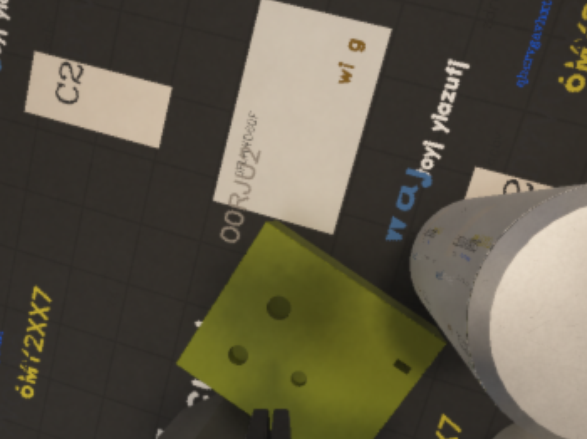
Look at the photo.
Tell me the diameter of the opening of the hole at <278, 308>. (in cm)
1.2 centimeters.
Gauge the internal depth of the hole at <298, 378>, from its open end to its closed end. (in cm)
0.5 centimeters.
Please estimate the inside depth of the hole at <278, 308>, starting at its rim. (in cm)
0.7 centimeters.
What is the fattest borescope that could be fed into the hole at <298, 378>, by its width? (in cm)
0.8 centimeters.
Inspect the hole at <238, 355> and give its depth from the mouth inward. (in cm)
0.7 centimeters.
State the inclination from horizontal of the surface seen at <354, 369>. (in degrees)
0°.
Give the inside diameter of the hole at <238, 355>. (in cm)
1.0 centimeters.
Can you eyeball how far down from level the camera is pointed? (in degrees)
81°.
